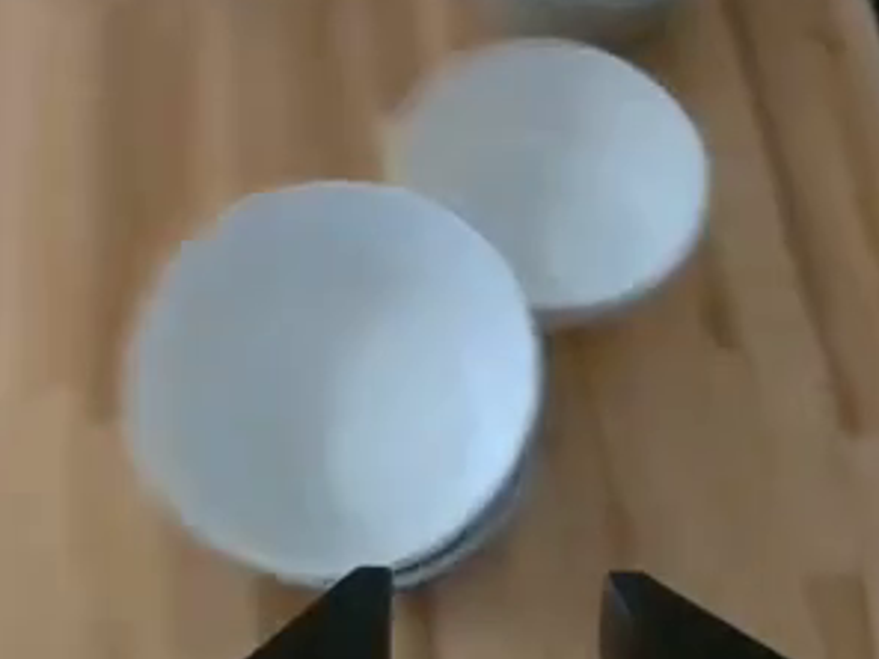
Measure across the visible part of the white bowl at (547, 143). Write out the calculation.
True span ≈ 15.8 cm
Edge pixels: (454, 62), (673, 272)
Apparent span = √((673 - 454)² + (272 - 62)²) = 303 px
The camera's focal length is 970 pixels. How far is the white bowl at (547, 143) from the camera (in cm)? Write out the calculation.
Depth = focal length · true span / apparent span = 970 · 15.8 / 303 = 50.6 cm
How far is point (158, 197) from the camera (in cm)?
53.5
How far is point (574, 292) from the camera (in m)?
0.50
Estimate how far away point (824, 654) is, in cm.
46.5
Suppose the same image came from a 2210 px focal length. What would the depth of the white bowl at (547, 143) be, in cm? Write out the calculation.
Depth = focal length · true span / apparent span = 2210 · 15.8 / 303 = 115.2 cm
